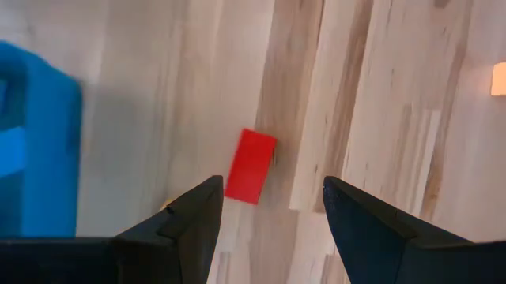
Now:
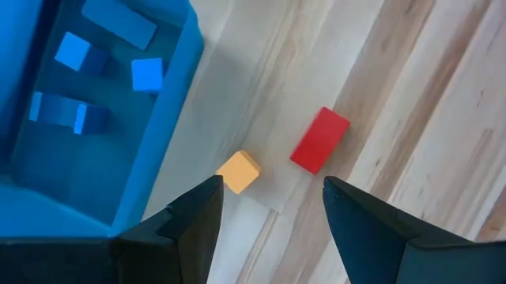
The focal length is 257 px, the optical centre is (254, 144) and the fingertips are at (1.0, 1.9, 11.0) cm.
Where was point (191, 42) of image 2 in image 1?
[59, 90]
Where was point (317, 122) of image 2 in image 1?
[242, 146]
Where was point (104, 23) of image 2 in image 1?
out of view
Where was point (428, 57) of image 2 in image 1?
[335, 46]
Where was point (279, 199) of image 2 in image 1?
[227, 239]
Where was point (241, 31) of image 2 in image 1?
[124, 63]
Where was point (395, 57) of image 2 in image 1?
[303, 56]
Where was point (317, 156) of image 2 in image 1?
[253, 184]
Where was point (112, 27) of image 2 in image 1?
out of view
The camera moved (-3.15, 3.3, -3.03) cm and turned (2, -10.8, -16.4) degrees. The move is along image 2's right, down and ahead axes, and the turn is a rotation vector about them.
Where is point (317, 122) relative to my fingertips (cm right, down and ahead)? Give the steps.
Same point in image 1: (242, 146)
Lens distortion: small
With the camera's turn undone = (242, 146) rotated by (-2, 10.8, 16.4) degrees = (289, 158)
Disparity in y = 158 - 122 = 36 px
Pixels from centre = 158 - 144 = 14 px
Depth = (focal length * move down - pixels from centre * move ahead) / disparity = (257 * 3.3 - 14 * (-3.03)) / 36 = (848.1 - (-42.42)) / 36 = 890.52 / 36 = 24.7 cm
Right of the camera = (x - centre x) * depth / focal length = (317 - 254) * 24.7 / 257 = 6.1 cm
Down from the camera = (y - centre y) * depth / focal length = (122 - 144) * 24.7 / 257 = -2.1 cm
From the fingertips = (right, down, depth) - fingertips = (6.1, -2.1, 24.7) - (1.0, 1.9, 11.0) = (5.1, -4.0, 13.7) cm
Between the fingers? no
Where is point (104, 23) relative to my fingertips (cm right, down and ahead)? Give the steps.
Same point in image 1: out of view, so can't triangulate
Depth ~ 25.3 cm
Right of the camera ~ -15.0 cm
Down from the camera ~ -12.1 cm
From the fingertips = (right, down, depth) - fingertips = (-15.0, -12.1, 25.3) - (1.0, 1.9, 11.0) = (-16.0, -14.0, 14.3) cm
Between the fingers? no
